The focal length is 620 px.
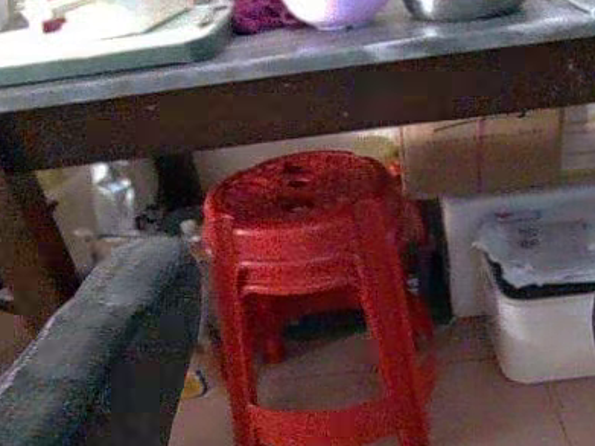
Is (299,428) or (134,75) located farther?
(299,428)

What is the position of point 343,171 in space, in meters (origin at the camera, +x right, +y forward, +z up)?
(0.071, 0.943, 0.078)

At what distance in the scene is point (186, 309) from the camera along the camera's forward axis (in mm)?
94

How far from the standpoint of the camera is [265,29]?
73.0 cm

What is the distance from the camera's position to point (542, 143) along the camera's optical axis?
3.607 ft

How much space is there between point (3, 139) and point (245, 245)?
314mm

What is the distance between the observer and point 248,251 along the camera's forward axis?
0.847 meters

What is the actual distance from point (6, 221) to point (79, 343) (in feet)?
2.409

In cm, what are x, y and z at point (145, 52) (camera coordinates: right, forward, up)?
(-15.0, 63.5, 17.0)

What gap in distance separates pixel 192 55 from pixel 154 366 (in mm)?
588

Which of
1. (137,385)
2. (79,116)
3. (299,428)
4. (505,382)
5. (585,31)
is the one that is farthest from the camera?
(505,382)

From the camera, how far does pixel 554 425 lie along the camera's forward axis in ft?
3.267

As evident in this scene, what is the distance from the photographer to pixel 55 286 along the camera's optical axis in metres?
0.790

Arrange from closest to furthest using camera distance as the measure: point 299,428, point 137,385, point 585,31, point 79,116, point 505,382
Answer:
1. point 137,385
2. point 585,31
3. point 79,116
4. point 299,428
5. point 505,382

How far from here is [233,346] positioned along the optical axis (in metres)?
0.934

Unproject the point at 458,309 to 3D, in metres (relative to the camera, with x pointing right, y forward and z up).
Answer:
(0.337, 1.255, -0.182)

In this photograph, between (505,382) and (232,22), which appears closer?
(232,22)

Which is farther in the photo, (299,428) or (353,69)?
(299,428)

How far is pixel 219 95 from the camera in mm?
623

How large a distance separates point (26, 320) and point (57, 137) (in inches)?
10.82

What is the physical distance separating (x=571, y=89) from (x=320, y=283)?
0.404m

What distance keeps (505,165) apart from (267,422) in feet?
2.055

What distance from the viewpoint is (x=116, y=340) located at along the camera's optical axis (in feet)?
0.233
